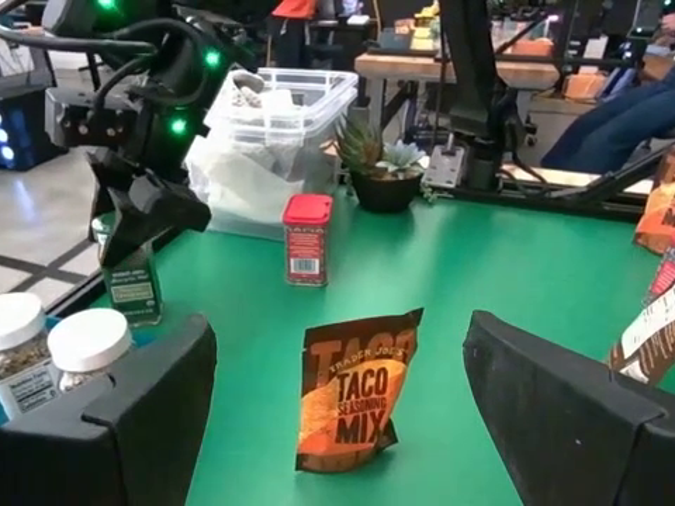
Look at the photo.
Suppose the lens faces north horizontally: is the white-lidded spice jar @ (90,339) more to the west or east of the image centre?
west
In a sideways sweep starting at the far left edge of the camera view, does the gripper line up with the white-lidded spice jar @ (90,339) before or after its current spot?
before
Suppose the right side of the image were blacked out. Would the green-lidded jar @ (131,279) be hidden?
no
